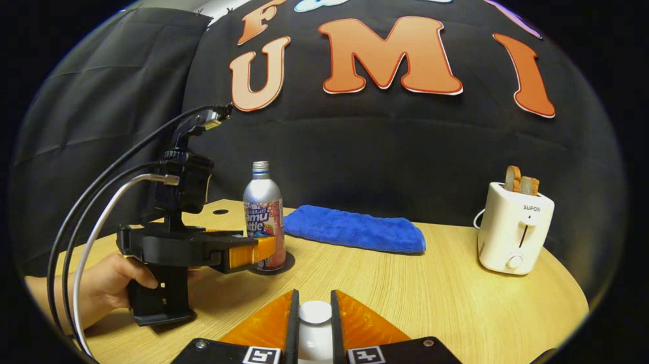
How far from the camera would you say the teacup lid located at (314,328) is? 0.093 m.
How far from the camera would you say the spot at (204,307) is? 0.193 m.
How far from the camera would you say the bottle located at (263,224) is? 0.280 m.
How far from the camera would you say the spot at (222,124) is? 0.722 m.
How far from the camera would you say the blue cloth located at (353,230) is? 0.437 m.
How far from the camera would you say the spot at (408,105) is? 0.436 m.
